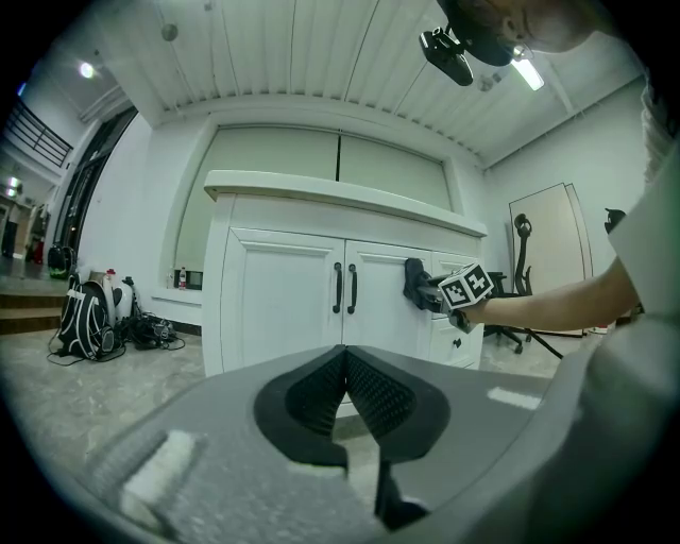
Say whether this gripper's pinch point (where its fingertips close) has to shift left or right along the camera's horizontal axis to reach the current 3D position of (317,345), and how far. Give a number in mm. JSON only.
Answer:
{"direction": "left", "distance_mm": 65}

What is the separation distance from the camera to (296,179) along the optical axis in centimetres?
34.4

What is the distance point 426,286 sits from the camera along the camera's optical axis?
40.1 centimetres

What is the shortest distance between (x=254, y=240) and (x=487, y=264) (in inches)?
105.75

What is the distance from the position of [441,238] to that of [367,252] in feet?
0.955

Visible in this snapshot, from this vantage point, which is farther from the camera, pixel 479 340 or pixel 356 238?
pixel 479 340

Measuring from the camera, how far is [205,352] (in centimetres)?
27.2

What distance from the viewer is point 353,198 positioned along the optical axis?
0.379 metres

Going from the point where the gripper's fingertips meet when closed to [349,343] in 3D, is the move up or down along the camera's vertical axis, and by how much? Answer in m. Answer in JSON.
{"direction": "down", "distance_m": 0.133}

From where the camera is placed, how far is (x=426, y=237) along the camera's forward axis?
0.471 meters

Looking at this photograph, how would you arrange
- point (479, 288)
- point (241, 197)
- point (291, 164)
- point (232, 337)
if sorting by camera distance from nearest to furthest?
point (479, 288)
point (232, 337)
point (241, 197)
point (291, 164)

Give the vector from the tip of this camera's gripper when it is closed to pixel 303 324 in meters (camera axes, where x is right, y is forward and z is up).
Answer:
(-0.095, 0.239, -0.076)

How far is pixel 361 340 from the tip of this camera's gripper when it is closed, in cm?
30.4

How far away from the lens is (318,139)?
5.445 feet

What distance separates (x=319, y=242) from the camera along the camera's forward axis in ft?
1.239

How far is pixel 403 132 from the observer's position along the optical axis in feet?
5.554

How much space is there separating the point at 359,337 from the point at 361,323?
0.117 ft

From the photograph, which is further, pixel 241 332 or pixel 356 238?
pixel 356 238

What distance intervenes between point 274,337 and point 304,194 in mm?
338

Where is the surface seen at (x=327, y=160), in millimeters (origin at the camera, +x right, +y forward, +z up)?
(-160, 1655, 1244)

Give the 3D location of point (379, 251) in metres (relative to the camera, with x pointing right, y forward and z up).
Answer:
(0.102, 0.420, 0.045)

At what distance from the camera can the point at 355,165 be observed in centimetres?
171.9

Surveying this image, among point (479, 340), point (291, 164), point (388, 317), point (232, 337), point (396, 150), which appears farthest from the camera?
point (396, 150)

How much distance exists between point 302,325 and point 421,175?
95.95 inches

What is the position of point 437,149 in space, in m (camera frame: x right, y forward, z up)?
(1.432, 1.860, 1.781)

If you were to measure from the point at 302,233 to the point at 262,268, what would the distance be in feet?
0.399

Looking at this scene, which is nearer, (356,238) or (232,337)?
(232,337)
